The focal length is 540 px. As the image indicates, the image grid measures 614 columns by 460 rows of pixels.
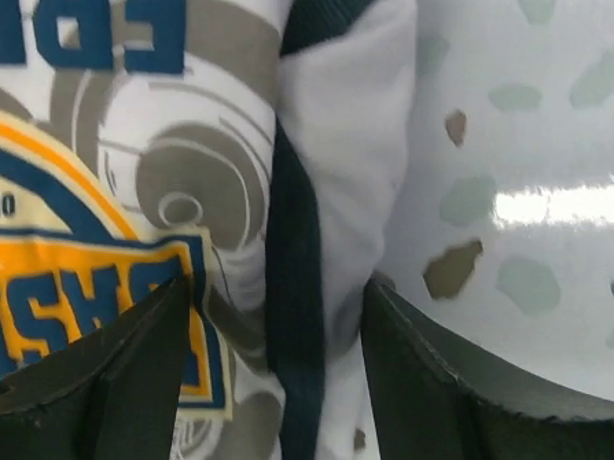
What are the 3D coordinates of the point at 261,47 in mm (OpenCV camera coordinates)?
(-10, -39, 116)

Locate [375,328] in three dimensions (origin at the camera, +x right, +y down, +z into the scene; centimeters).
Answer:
(1.6, 2.3, 12.5)

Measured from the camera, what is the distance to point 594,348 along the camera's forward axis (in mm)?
149

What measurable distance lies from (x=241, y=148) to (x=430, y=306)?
7.1 cm

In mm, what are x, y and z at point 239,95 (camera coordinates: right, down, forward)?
(-15, -30, 118)

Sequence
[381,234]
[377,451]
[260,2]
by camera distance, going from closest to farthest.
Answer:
[260,2]
[381,234]
[377,451]

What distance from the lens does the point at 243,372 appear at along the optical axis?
0.472 ft

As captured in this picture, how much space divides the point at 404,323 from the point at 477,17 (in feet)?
0.237

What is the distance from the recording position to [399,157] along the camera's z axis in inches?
5.05

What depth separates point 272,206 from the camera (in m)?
0.130

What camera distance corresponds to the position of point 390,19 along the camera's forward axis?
116mm

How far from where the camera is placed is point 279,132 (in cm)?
12.4

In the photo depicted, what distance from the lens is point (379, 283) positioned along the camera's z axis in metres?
0.141

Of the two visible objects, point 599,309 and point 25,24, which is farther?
point 599,309

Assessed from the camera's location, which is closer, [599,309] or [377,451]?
[599,309]

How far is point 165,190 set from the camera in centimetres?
12.8

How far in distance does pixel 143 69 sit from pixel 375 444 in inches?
5.21

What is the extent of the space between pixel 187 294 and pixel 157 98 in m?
0.049

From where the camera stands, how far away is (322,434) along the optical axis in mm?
161

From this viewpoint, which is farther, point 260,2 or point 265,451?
point 265,451

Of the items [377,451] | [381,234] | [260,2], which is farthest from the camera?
[377,451]

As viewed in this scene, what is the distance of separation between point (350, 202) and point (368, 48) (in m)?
0.035

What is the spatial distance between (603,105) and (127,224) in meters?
0.116
